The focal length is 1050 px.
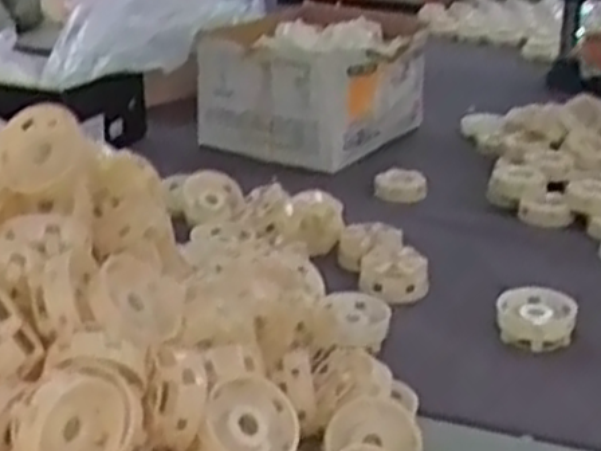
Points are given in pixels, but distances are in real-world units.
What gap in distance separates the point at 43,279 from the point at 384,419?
250mm

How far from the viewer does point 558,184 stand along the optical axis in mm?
1195

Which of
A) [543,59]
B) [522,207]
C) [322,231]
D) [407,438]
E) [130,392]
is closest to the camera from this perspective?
[130,392]

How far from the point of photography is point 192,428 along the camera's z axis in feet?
2.193

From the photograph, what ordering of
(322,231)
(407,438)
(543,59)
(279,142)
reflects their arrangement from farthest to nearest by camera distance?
(543,59) > (279,142) > (322,231) > (407,438)

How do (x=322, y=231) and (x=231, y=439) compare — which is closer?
(x=231, y=439)

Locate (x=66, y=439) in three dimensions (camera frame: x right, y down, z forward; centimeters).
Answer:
(-13.8, 12.6, 61.2)

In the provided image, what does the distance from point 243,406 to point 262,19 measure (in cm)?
90.7

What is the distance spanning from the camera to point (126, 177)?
0.826 metres

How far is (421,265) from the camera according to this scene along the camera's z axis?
101.6 cm

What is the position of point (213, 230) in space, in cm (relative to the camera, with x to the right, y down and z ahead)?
(-9.2, 0.5, 111.7)

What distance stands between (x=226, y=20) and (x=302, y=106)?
0.862 ft

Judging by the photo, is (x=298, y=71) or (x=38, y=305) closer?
(x=38, y=305)

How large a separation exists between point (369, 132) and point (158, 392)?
0.722 meters

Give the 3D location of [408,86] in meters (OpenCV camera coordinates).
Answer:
(0.141, -0.182, 1.392)

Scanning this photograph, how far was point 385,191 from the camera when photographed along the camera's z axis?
4.074ft

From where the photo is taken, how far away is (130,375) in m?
0.659

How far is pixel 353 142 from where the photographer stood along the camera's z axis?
1317mm

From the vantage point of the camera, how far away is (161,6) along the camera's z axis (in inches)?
54.75

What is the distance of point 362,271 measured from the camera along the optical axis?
1034 millimetres

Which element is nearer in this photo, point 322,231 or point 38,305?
point 38,305

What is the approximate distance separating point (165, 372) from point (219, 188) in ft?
1.740

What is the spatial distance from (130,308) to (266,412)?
0.385 ft
